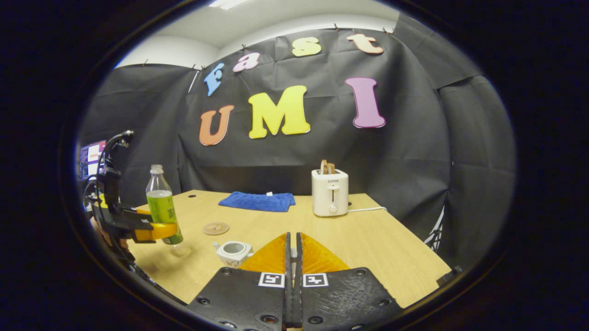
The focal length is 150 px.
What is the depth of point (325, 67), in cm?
63.8
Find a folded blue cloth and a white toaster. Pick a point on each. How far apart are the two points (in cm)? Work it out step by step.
Folded blue cloth: at (257, 201), depth ~ 69.1 cm
White toaster: at (329, 191), depth ~ 50.5 cm
Offset in the image plane ~ 29.8 cm
Depth offset = 69.1 - 50.5 = 18.6 cm
Distance = sqrt(offset in the image plane**2 + depth offset**2) = sqrt(29.8**2 + 18.6**2) = 35.1 cm
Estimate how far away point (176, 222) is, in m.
0.232
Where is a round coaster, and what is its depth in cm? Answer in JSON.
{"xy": [216, 227], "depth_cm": 42.3}
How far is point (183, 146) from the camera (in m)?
1.102
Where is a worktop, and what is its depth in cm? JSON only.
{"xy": [368, 239], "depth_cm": 33.6}
